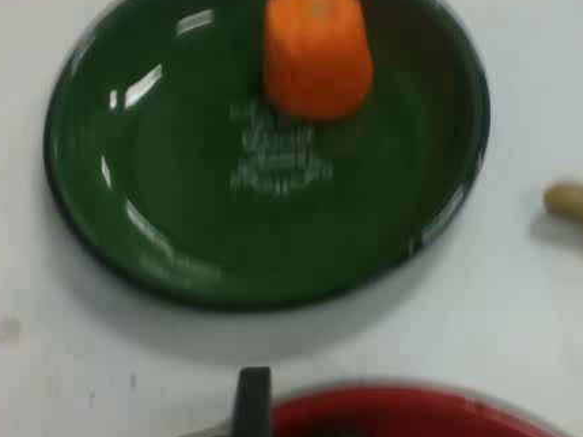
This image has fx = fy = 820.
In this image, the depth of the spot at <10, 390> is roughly 37.9 cm.
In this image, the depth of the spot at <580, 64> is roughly 44.7 cm.
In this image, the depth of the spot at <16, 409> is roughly 37.4 cm.
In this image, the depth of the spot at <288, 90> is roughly 42.4 cm.
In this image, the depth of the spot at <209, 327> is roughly 38.6 cm.
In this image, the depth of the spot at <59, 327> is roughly 39.3 cm.
